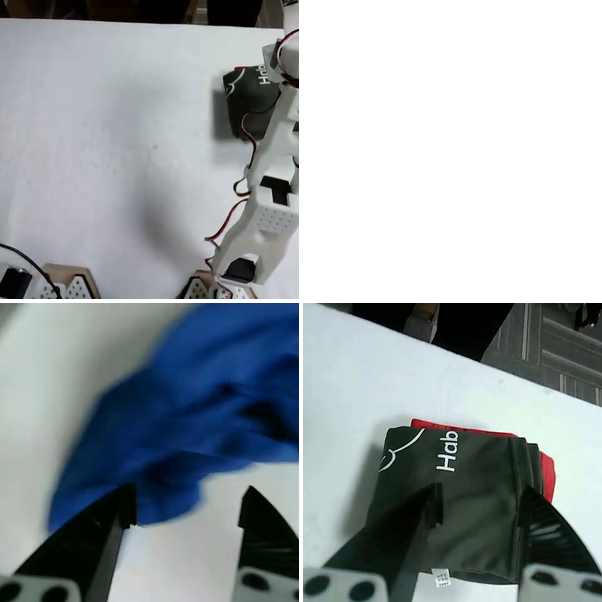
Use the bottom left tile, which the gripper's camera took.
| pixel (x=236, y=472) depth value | 0.190 meters |
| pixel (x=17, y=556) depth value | 0.236 meters |
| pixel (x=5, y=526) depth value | 0.237 meters |
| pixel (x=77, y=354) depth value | 0.223 meters |
